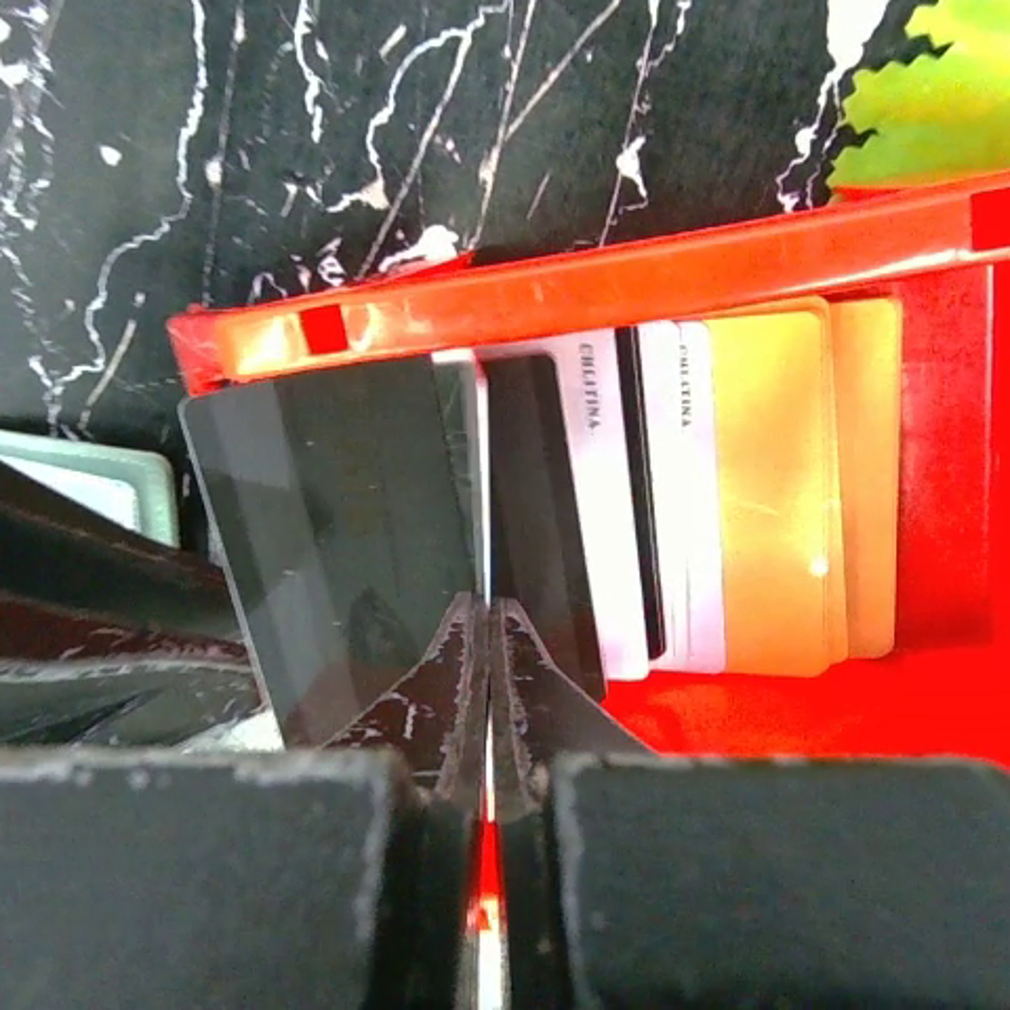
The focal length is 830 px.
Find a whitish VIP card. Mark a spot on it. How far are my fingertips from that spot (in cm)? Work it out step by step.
Where the fingertips would meet: at (490, 621), depth: about 14.9 cm
Whitish VIP card: at (676, 348), depth: about 16.9 cm
Ahead = object depth - fingertip depth = 16.9 - 14.9 = 2.0 cm
Right of the fingertips: about 3.8 cm
Down from the fingertips: about -5.3 cm
Distance = sqrt(ahead^2 + right^2 + down^2) = sqrt(2.0^2 + 3.8^2 + (-5.3)^2) = 6.8 cm
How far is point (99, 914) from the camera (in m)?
0.031
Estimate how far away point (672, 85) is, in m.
0.168
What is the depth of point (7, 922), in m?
0.031
